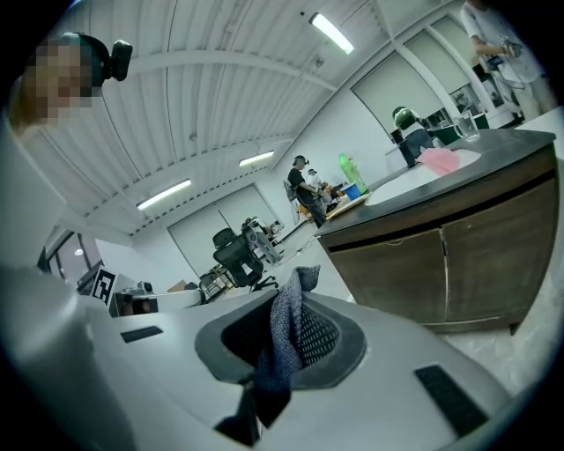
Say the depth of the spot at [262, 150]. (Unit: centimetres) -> 368.9 centimetres
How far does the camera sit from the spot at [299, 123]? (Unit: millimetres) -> 3447 millimetres
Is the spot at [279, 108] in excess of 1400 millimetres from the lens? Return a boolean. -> true
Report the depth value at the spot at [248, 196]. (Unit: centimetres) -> 481.5 centimetres
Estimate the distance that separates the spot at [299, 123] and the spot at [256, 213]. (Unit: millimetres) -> 3323 millimetres
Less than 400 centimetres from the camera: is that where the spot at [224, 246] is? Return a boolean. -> true
